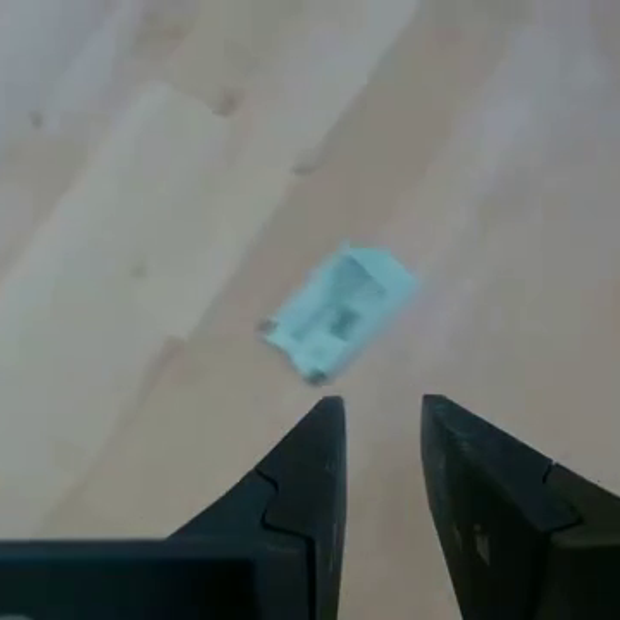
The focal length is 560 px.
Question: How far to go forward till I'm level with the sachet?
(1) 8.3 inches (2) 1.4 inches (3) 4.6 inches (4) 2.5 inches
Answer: 3

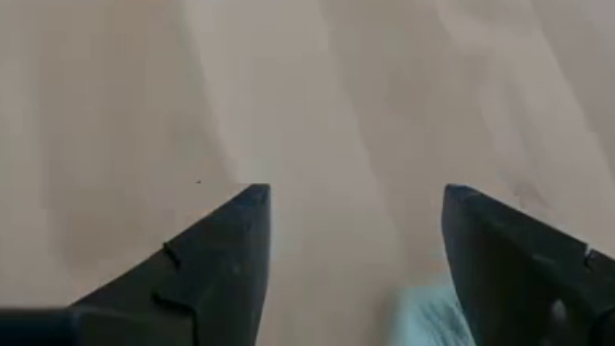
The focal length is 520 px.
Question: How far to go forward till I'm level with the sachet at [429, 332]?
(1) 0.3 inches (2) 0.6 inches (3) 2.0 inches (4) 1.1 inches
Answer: 4

